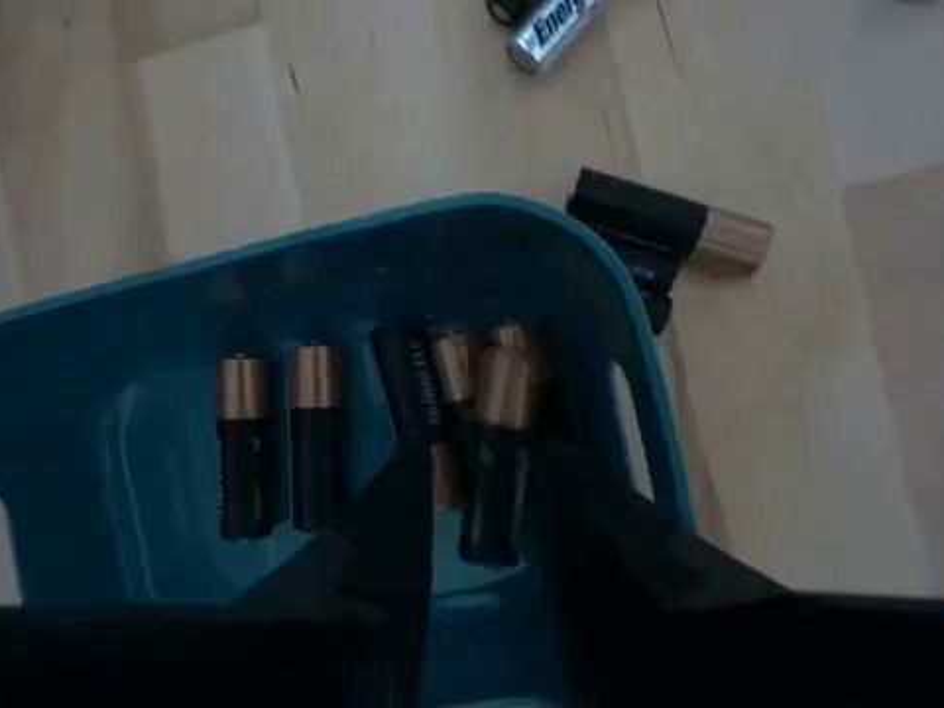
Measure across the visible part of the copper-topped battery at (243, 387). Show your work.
Actual size ≈ 1.7 cm
Edges: (243, 356), (243, 419)
Apparent size = 419 - 356 = 63 px
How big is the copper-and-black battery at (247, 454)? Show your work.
Actual size ≈ 4.8 cm
Edges: (247, 358), (247, 537)
Apparent size = 537 - 358 = 179 px
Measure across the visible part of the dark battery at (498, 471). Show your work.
Actual size ≈ 5.4 cm
Edges: (487, 566), (513, 351)
Apparent size = sqrt((513 - 487)^2 + (566 - 351)^2) = 217 px
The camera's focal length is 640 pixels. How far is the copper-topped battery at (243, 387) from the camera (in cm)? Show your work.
Distance from the camera = focal length * actual size / apparent size = 640 * 1.7 / 63 = 17.3 cm
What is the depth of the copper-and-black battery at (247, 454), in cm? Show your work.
Distance from the camera = focal length * actual size / apparent size = 640 * 4.8 / 179 = 17.2 cm
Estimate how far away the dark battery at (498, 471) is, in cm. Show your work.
Distance from the camera = focal length * actual size / apparent size = 640 * 5.4 / 217 = 15.9 cm
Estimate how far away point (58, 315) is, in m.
0.131
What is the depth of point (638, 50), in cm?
17.0
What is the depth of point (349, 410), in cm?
17.8
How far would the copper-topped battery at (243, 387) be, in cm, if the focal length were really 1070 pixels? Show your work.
Distance from the camera = focal length * actual size / apparent size = 1070 * 1.7 / 63 = 28.9 cm
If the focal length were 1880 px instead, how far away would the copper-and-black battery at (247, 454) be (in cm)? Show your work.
Distance from the camera = focal length * actual size / apparent size = 1880 * 4.8 / 179 = 50.4 cm
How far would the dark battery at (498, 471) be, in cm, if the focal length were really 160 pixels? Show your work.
Distance from the camera = focal length * actual size / apparent size = 160 * 5.4 / 217 = 4.0 cm
